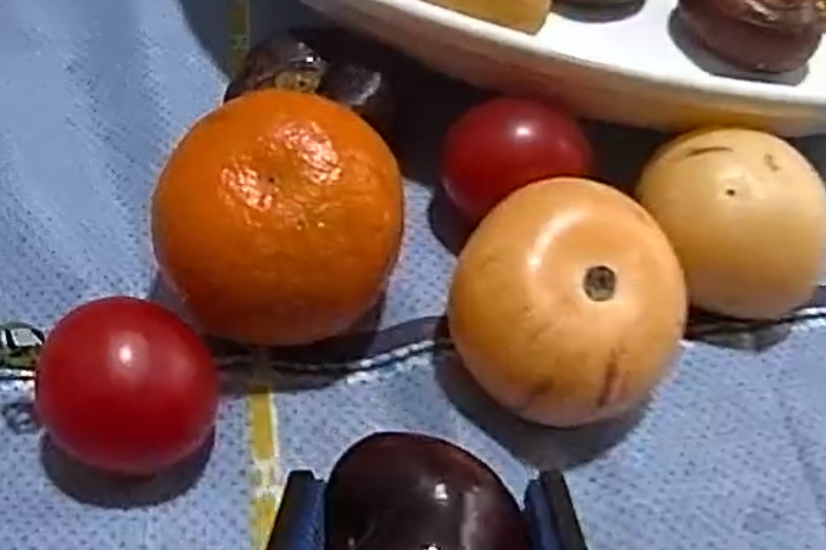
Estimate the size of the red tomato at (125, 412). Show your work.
Real size ≈ 2.9 cm
Edge pixels: (125, 297), (125, 476)
Size in pixels = 476 − 297 = 179 px
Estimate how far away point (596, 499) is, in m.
0.150
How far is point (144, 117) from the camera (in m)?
0.201
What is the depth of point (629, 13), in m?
0.234
